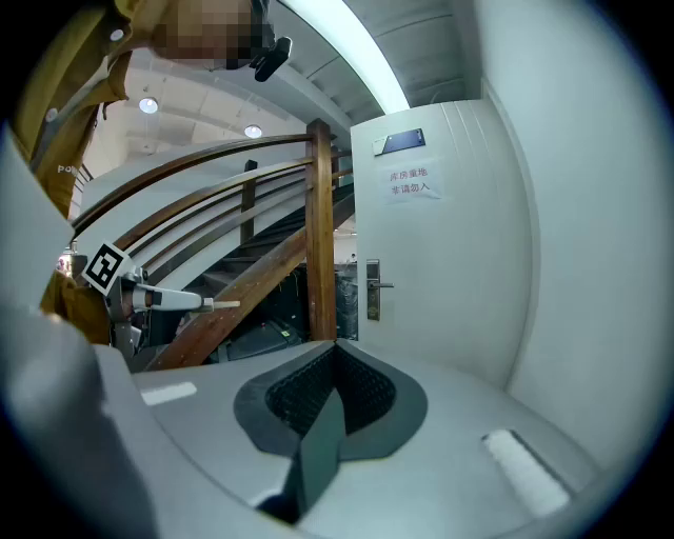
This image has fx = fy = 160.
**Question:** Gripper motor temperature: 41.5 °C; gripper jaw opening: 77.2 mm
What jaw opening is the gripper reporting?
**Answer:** The gripper jaw opening is 77.2 mm.

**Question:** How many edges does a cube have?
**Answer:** Twelve edges

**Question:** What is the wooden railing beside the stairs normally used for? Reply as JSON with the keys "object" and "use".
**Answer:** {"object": "wooden stair railing", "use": "holding on to for support and preventing falls"}

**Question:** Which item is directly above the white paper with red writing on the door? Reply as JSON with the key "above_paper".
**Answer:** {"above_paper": "a small blue sign plate"}

**Question:** Which one's nearer, the spot at pixel 329,326 or the spot at pixel 211,359?
**Answer:** the spot at pixel 211,359

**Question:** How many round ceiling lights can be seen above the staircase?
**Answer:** Two

